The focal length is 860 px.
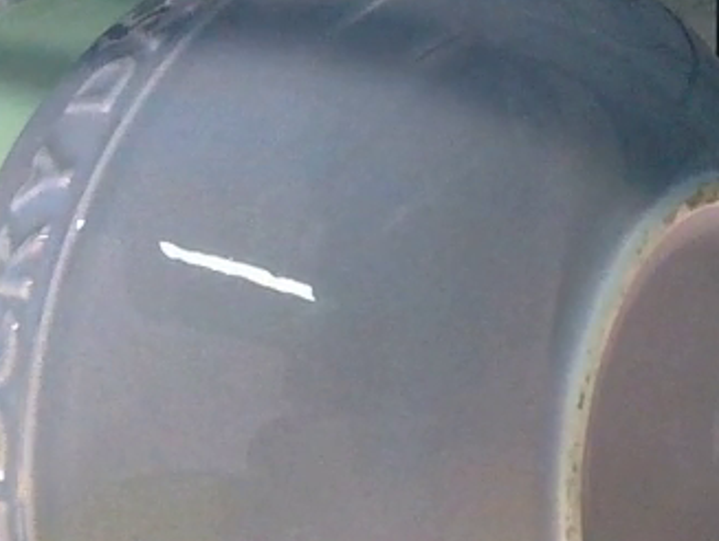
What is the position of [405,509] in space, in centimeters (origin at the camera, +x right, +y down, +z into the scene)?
(0.4, 2.2, 7.7)

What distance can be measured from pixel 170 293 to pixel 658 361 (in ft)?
0.162

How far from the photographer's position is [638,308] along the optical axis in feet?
0.269

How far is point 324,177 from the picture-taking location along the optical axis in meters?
0.081

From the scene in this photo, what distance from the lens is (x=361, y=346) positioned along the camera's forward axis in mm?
78

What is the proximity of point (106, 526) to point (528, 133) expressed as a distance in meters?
0.056

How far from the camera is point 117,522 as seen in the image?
86 millimetres

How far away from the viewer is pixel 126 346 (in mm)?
85

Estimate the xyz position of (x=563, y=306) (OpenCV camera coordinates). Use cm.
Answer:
(1.9, 0.3, 7.7)

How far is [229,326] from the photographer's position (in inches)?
3.19

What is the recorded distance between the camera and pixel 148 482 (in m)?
0.084

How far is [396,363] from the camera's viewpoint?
7.7cm

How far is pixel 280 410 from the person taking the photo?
79 millimetres

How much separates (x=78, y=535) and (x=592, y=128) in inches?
2.55

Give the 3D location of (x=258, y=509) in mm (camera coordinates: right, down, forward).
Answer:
(-9, 22, 80)

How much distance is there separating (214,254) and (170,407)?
15 mm

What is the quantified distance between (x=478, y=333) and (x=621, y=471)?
0.023m

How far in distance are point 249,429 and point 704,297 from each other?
50 mm
